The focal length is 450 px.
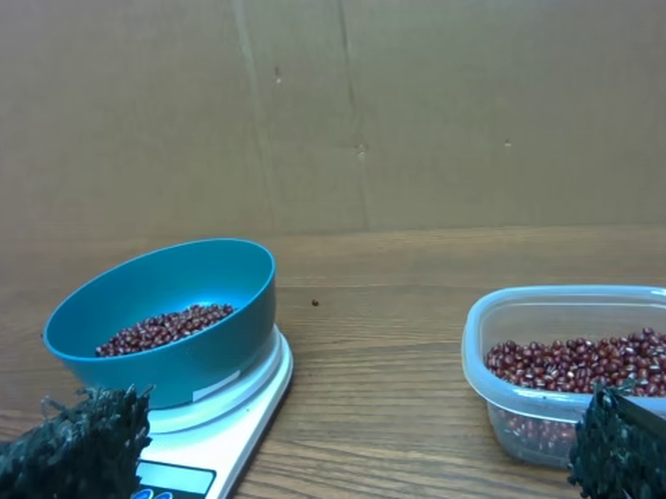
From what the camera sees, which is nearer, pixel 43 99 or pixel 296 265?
pixel 296 265

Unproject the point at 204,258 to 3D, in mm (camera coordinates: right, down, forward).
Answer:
(-118, 8, 428)

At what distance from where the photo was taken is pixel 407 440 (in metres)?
0.310

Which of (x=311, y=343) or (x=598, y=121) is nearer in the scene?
(x=311, y=343)

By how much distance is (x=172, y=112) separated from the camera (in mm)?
668

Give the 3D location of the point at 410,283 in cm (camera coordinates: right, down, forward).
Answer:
(8.7, 3.8, 50.0)

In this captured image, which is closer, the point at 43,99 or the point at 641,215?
the point at 641,215

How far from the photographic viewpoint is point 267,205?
2.255 ft

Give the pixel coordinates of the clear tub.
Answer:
(511, 402)

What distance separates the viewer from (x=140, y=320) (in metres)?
0.410

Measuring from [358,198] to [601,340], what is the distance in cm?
38.9

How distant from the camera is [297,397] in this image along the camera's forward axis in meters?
0.369

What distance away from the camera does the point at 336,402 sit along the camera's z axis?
35.6 cm

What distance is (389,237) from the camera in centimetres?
61.8

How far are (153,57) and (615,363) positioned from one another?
2.164ft

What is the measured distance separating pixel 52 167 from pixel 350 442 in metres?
0.713

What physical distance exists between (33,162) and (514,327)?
2.641 feet

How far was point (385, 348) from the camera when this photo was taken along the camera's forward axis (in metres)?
0.406
